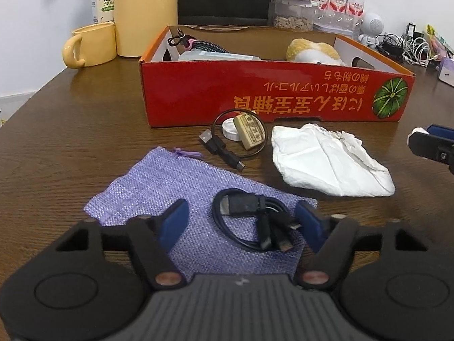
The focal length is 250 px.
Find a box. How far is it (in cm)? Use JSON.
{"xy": [271, 100], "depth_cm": 25.1}
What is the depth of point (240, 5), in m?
0.555
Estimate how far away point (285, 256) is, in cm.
13.8
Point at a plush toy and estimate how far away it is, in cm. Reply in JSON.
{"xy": [313, 51], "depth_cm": 36.1}
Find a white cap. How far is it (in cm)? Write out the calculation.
Location: (229, 130)
Edges: (226, 119), (233, 141)
Apparent span = √((233 - 226)² + (141 - 119)²) = 23 px
Actual span ≈ 2.3 cm
Depth = focal length × actual span / apparent span = 250 × 2.3 / 23 = 25.0 cm
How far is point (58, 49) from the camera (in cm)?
63.0
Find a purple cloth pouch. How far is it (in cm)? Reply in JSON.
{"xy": [180, 187], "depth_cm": 17.9}
